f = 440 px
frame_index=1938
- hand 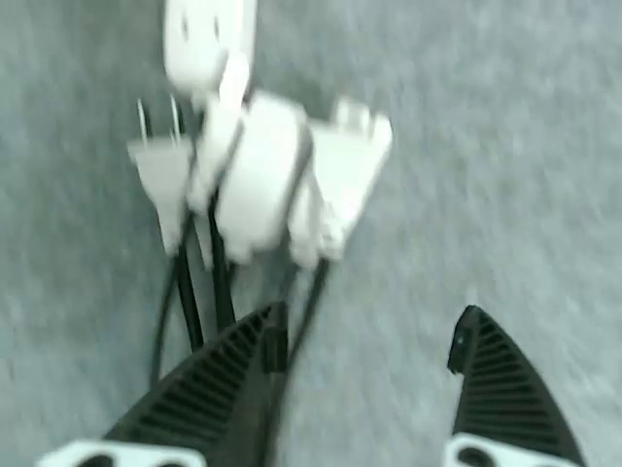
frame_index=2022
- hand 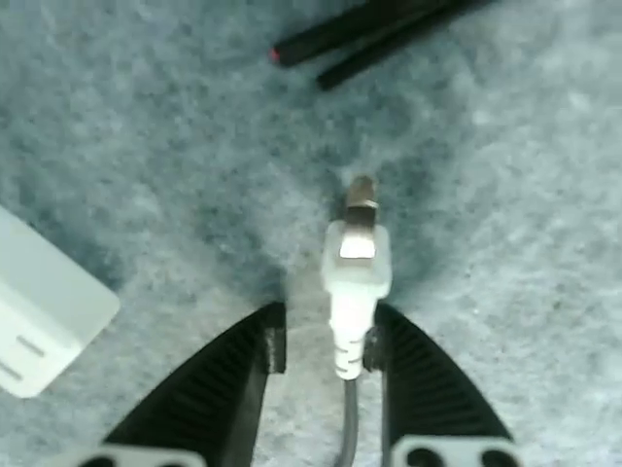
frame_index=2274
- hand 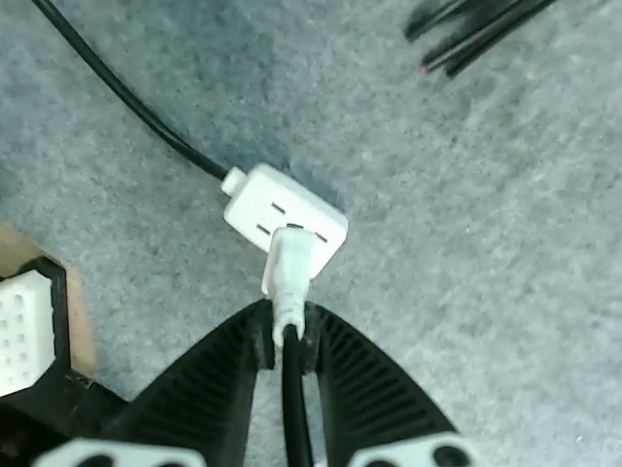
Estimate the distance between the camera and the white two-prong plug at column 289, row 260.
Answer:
13.3 centimeters
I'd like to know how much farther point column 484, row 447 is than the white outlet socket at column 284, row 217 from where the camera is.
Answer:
6.9 centimeters
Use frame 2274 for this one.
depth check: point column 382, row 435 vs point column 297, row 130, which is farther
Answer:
point column 297, row 130
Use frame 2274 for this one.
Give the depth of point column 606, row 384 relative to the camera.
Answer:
23.6 centimeters
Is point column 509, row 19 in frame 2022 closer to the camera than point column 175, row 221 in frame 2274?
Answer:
yes
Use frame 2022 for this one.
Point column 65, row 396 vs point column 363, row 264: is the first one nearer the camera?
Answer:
no
